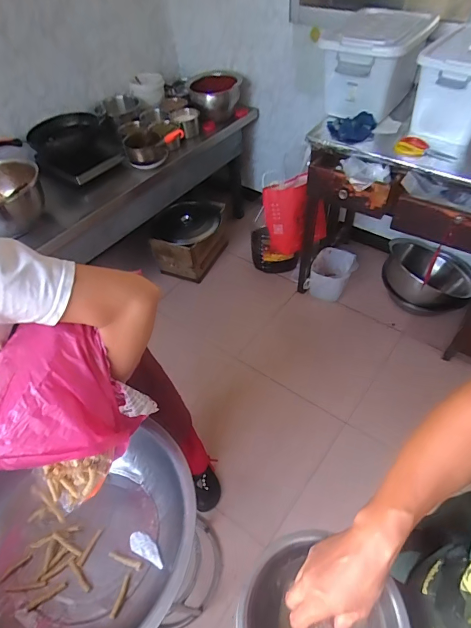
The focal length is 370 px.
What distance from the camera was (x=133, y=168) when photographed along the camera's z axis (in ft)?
6.137

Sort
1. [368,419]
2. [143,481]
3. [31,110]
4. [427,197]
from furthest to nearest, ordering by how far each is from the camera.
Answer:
[31,110]
[368,419]
[427,197]
[143,481]

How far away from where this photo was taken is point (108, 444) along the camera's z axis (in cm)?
53.6

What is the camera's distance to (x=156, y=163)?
188.6 cm

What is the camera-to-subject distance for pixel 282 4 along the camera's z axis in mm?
1747

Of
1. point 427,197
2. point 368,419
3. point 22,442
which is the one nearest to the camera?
point 22,442

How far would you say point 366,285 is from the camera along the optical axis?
182.4 cm

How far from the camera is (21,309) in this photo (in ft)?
1.563

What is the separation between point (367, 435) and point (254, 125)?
5.575ft

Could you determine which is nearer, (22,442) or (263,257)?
(22,442)

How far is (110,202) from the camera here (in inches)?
71.27

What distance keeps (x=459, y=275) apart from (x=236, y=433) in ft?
4.287

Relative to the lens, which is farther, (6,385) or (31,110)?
(31,110)

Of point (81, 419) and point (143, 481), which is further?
point (143, 481)

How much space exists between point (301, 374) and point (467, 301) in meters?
0.820

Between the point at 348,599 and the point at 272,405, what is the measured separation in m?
1.346

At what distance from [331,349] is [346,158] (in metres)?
0.818

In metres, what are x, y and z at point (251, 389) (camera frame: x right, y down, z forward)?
(0.075, 0.372, 1.700)

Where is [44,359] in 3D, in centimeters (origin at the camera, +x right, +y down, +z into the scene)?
(-25.4, 6.6, 49.5)

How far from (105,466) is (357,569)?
1.356ft

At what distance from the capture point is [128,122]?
1985 mm

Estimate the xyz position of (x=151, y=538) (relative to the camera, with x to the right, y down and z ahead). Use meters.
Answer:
(-0.160, 0.431, 0.660)

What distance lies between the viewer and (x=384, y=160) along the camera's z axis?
1.290 m
